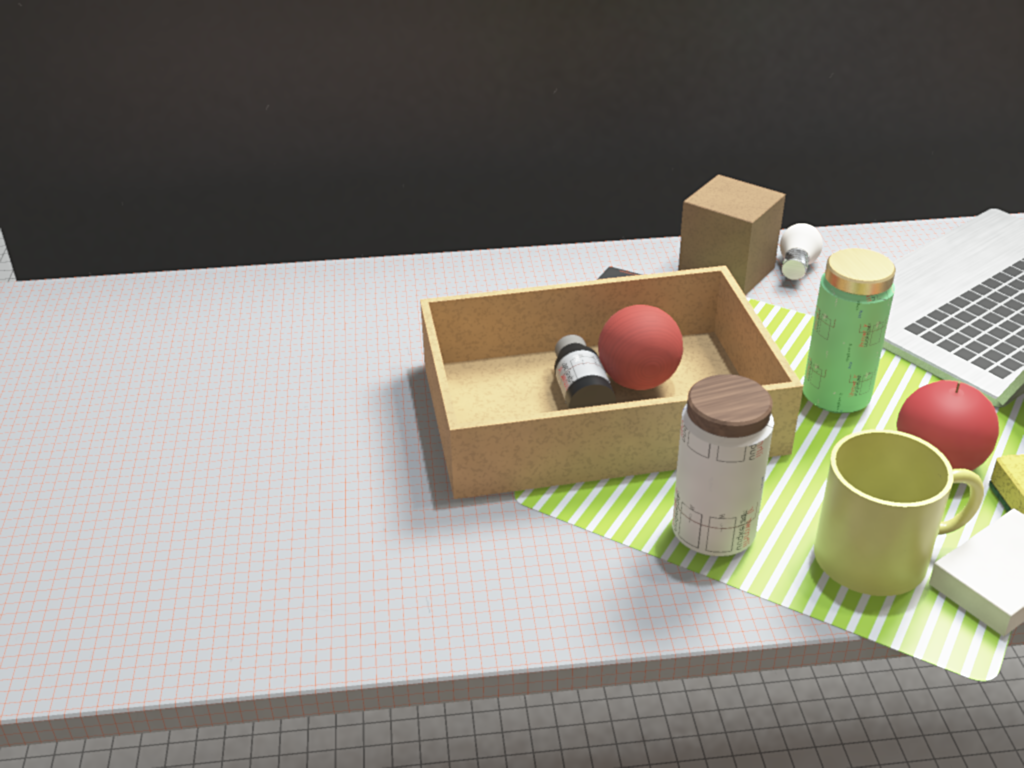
By what amount is the bottle located at (581, 375) deeper than the mug located at (885, 531)? In centimeters, please. Use a full sentence.
The bottle located at (581, 375) is more remote from the camera than the mug located at (885, 531) by 19.5 cm.
quick q: the box located at (987, 574) farther from cam than the surface at (118, 338)? (yes/no)
no
What depth does the camera see the surface at (468, 446) at? In centimeters, please. Use a full sentence.
In camera coordinates, the surface at (468, 446) has a depth of 96.4 cm.
